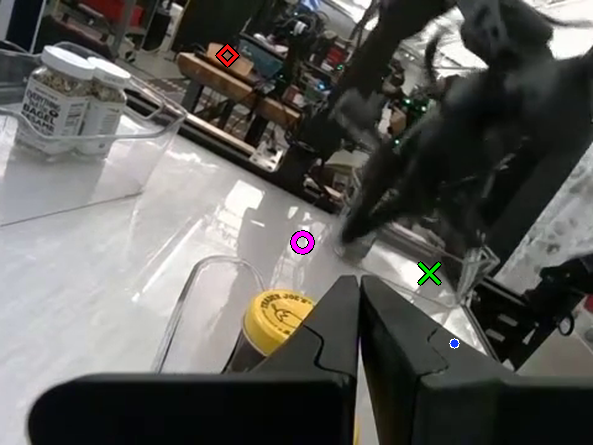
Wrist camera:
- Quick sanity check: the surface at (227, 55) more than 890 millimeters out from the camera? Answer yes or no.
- Yes
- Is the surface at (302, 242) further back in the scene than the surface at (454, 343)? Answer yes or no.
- Yes
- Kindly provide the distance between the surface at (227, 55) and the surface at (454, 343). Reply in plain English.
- 2136 millimeters or so.
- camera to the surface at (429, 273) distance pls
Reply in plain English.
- It's about 753 millimeters away.
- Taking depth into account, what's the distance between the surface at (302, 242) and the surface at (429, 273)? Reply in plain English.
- Estimated: 298 millimeters.
